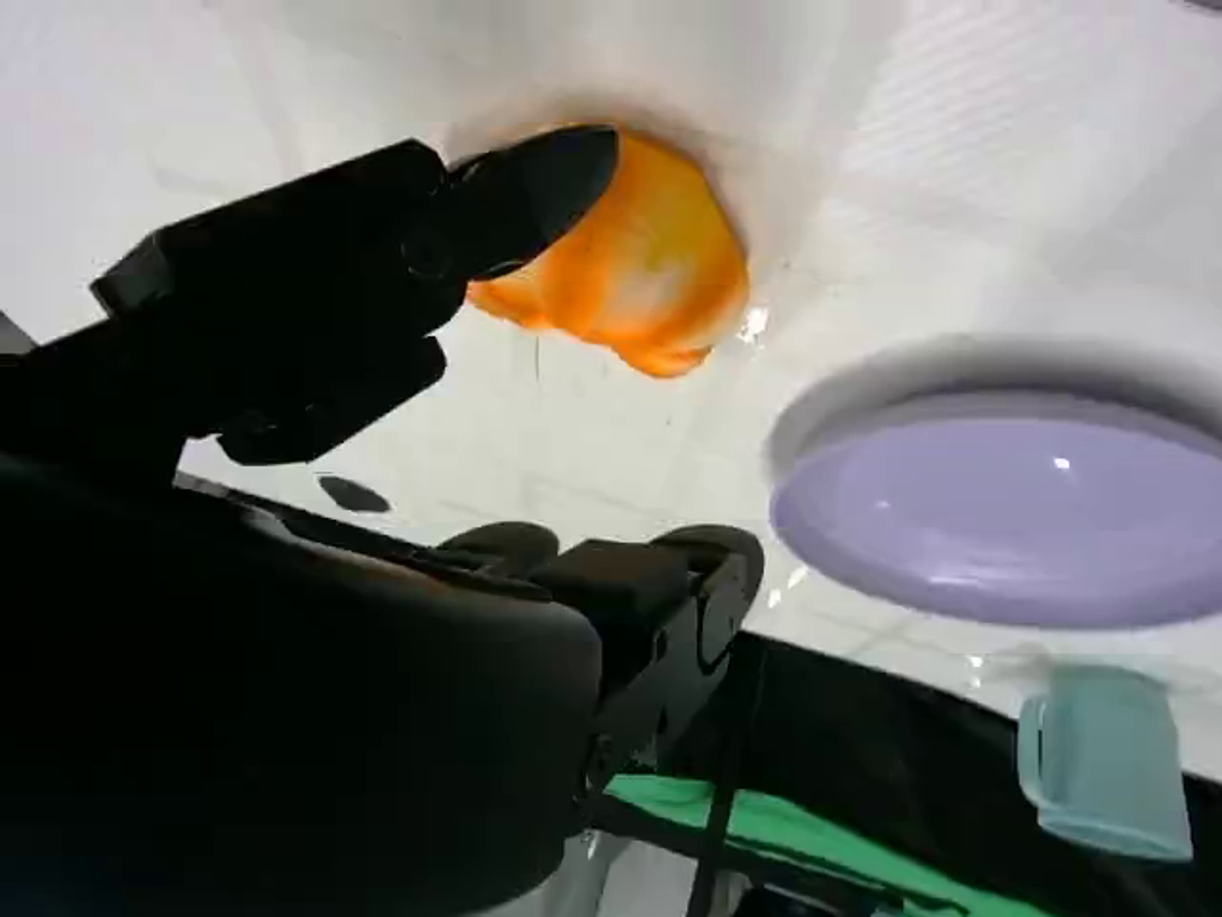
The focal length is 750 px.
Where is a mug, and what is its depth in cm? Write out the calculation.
Position in the image: (1108, 765)
Endpoints: (1104, 665), (1104, 851)
Size in pixels = 851 - 665 = 186 px
True size ~ 10.8 cm
Depth = focal length * true size / size in pixels = 750 * 10.8 / 186 = 43.5 cm
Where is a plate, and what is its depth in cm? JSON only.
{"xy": [1012, 509], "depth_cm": 33.3}
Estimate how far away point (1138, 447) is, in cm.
27.0
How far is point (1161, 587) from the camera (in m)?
0.333
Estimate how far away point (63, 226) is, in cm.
35.0
